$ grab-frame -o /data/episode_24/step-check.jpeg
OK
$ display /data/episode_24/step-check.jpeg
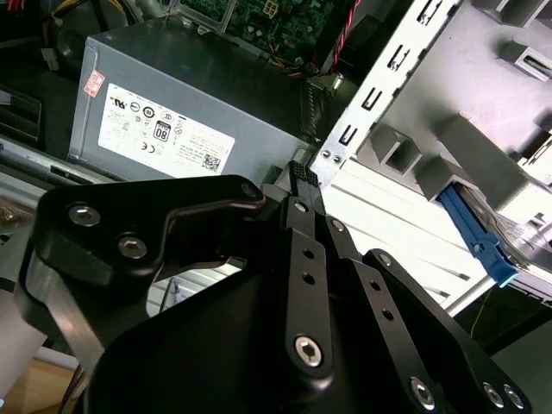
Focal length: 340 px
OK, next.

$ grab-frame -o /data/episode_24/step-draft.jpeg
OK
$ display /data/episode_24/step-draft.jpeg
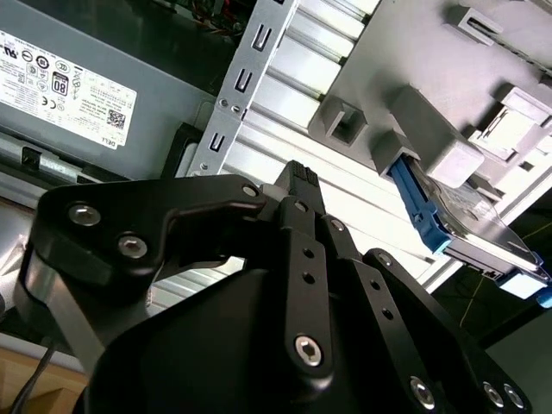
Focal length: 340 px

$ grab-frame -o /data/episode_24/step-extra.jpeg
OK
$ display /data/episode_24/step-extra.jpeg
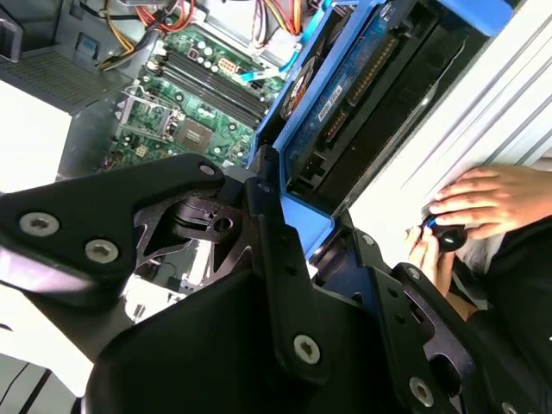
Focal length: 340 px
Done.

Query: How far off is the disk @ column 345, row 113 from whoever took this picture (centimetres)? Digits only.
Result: 12.3
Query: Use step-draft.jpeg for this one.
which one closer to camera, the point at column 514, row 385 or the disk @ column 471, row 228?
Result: point at column 514, row 385
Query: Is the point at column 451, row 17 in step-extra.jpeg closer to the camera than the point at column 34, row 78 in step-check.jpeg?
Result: yes
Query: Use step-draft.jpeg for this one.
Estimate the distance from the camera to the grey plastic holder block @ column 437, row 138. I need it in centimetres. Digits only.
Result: 23.1
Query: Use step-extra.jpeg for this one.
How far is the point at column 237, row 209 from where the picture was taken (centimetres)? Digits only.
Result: 11.1
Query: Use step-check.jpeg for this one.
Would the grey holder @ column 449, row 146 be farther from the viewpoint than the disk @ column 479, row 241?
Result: yes
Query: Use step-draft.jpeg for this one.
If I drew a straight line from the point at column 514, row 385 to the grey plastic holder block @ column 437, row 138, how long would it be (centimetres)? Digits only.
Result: 18.0
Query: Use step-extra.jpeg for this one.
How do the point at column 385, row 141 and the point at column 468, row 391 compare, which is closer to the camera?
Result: point at column 468, row 391
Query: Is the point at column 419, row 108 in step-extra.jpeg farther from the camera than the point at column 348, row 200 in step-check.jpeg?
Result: no
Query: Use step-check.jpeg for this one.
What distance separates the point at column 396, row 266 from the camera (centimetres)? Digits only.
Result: 12.0
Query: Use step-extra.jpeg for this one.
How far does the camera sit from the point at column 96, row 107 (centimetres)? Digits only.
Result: 34.5
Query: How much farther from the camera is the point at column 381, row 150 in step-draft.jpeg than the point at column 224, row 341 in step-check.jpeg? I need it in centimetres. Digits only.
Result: 28.6
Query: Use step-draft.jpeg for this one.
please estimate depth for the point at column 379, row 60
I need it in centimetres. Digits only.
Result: 31.6
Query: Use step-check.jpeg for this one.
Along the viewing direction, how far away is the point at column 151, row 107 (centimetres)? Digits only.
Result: 19.7
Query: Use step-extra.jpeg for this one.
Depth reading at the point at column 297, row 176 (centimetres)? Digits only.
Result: 13.3
